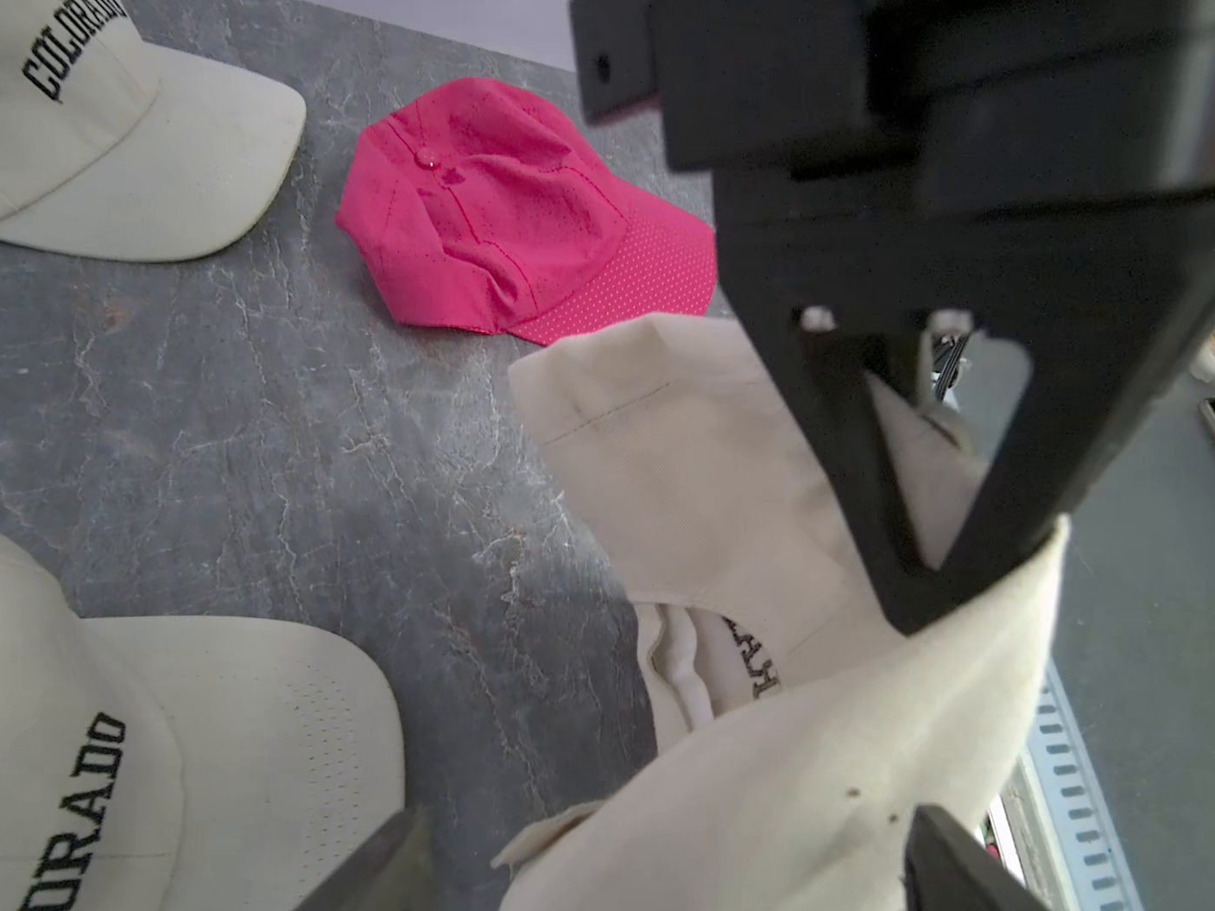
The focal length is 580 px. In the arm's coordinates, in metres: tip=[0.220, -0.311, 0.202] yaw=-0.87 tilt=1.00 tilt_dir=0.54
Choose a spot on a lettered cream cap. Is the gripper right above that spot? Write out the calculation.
Lettered cream cap: at (2, 718)
Going straight down, the gripper lands at: (552, 852)
Gap right in the image ≈ -0.164 m
Gap up in the image ≈ 0.029 m
Image right, in the arm's axes = (cos(yaw), sin(yaw)) = (cos(-0.87), sin(-0.87)) = (0.645, -0.764)
Image up, in the arm's axes = (-sin(yaw), cos(yaw)) = (0.764, 0.645)
Move = gap right × image right + gap up × image up = -0.164 × (0.645, -0.764) + 0.029 × (0.764, 0.645) = (-0.084, 0.144) m
New position = tip + move = (0.220, -0.311) + (-0.084, 0.144) = (0.136, -0.167) m
Distance to move = √((-0.084)² + 0.144²) = 0.167 m
Lined up (within 0.02 m)? 0.167 ≥ 0.02, so no
